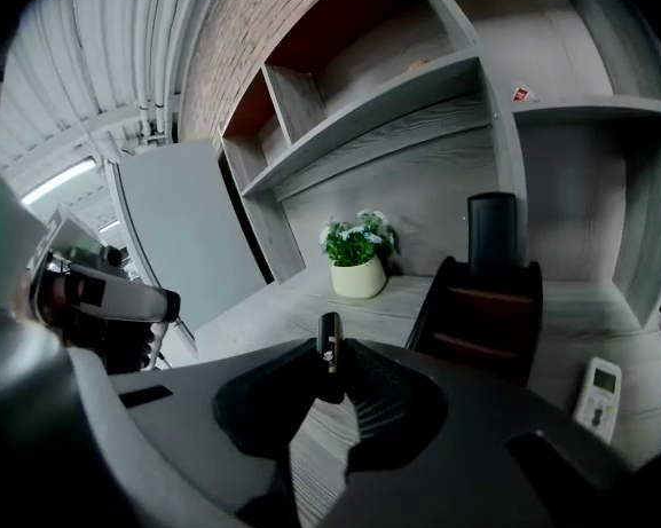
### Can you tell how far the grey wood-grain desk located at (294, 299) is from the camera (centimetres)? Number only.
47.8

### What depth would a depth sensor at the camera report for the point at (355, 96) (centimetres)? Number only.
26.8

### Say which is nearer to the lens: the point at (291, 109) or the tall black rectangular remote control located at (493, 229).
tall black rectangular remote control located at (493, 229)

### Please compare the dark brown stepped wooden rack located at (484, 308) and the point at (418, 288) and say which is nearer to the camera.
dark brown stepped wooden rack located at (484, 308)

### Report the depth value at the point at (419, 134). Use centimetres. Number only.
22.8

### What's the camera depth reading for the point at (448, 340) (centimetres)? Number only.
12.6

### I'd like the distance from the camera to the point at (284, 219). Use centimetres. Number only.
60.9

